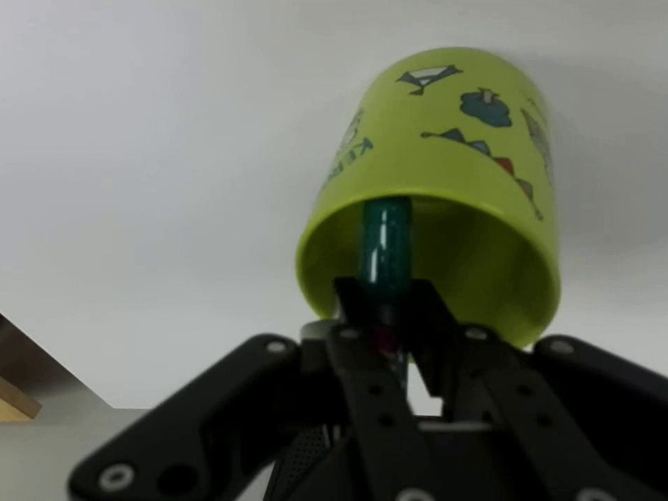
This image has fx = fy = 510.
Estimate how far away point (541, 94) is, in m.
0.211
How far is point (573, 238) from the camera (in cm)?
25.8
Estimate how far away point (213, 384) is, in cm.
10.6
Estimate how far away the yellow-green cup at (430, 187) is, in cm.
16.8
